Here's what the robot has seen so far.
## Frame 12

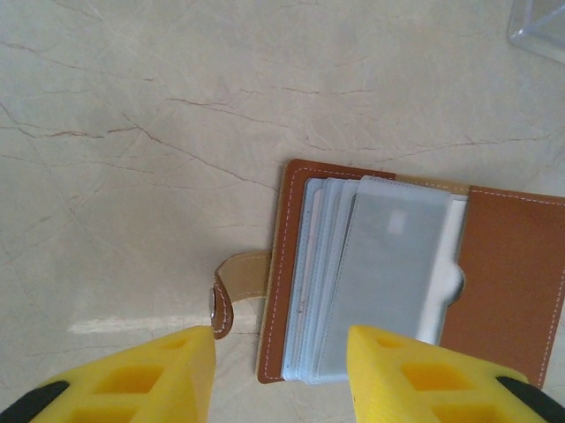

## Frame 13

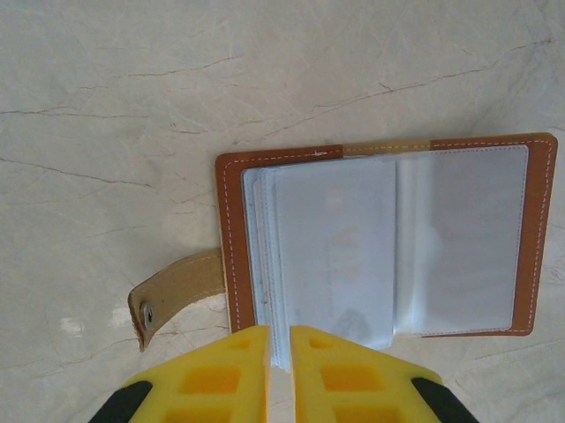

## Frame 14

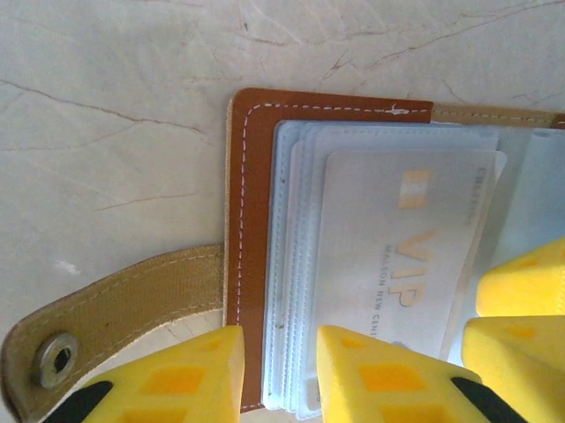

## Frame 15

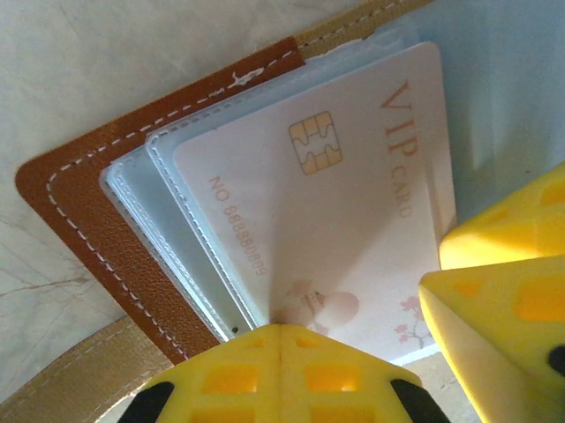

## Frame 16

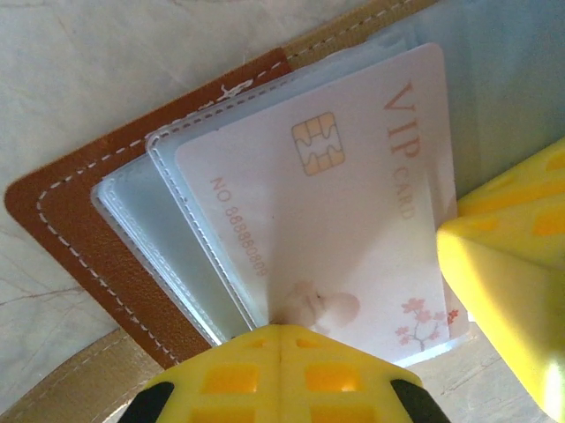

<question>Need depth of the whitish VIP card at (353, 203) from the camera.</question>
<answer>about 75 millimetres</answer>
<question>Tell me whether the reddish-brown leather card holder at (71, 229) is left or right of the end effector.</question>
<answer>left</answer>
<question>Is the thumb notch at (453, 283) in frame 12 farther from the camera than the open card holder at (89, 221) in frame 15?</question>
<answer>yep</answer>
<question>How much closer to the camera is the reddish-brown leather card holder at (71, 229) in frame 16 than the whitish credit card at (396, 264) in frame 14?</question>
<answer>32 millimetres</answer>
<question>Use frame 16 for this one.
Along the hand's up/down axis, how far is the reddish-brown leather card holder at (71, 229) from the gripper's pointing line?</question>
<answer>up by 38 millimetres</answer>
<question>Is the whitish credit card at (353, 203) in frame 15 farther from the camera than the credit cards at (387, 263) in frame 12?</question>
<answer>nope</answer>
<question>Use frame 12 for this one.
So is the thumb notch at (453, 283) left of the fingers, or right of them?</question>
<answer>right</answer>
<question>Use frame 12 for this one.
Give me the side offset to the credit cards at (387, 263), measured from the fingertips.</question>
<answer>right by 50 millimetres</answer>
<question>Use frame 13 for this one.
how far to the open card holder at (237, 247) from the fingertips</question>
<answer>about 62 millimetres</answer>
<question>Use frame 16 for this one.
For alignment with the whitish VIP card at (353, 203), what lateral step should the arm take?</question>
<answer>right by 16 millimetres</answer>
